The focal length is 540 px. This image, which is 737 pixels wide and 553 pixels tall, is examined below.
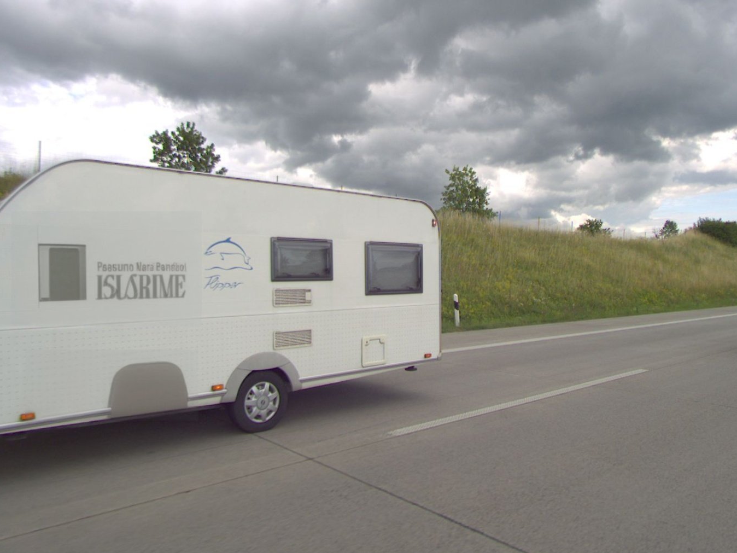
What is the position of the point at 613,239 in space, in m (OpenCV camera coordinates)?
(22.32, -3.26, 49.11)

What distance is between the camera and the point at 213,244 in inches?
203

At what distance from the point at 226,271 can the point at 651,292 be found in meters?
35.7

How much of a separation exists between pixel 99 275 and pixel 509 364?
23.7ft

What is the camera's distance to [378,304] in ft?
21.1

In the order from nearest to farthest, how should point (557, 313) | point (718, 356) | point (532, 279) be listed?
point (718, 356) < point (557, 313) < point (532, 279)

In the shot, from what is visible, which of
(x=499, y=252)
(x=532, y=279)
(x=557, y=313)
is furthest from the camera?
(x=499, y=252)

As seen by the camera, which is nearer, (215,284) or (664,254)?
(215,284)

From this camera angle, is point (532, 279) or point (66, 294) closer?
point (66, 294)

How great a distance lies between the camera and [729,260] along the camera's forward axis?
63.2 meters

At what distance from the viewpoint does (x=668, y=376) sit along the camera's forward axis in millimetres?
8346

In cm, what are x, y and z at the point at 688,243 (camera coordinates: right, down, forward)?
(3753, -373, 6321)

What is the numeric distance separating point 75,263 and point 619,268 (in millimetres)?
39670

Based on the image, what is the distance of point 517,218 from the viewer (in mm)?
40350

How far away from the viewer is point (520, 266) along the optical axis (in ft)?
102

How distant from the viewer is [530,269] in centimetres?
3121

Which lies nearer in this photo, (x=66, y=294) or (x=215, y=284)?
(x=66, y=294)

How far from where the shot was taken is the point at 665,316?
73.0ft

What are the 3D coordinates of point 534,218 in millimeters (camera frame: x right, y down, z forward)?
(12719, -4277, 41298)

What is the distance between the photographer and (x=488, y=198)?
47.9 metres

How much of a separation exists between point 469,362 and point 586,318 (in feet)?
43.5

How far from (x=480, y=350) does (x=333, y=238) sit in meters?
6.47

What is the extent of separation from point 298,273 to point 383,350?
1468 millimetres
